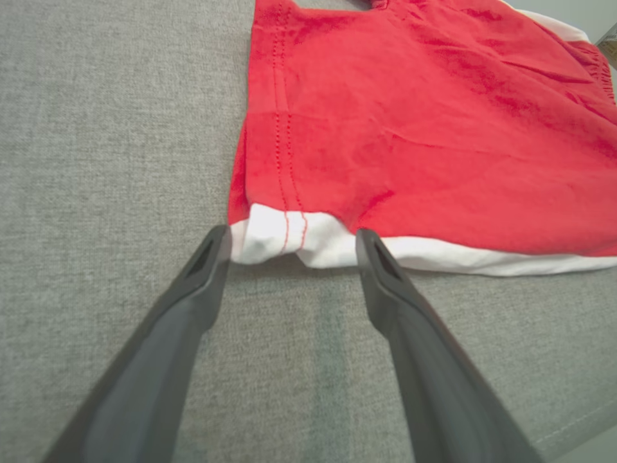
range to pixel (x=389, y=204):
13 cm
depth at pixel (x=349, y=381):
10 cm
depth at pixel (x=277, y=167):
12 cm
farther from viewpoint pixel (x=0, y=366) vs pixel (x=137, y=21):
pixel (x=137, y=21)
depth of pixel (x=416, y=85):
17 cm
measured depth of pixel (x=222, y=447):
8 cm
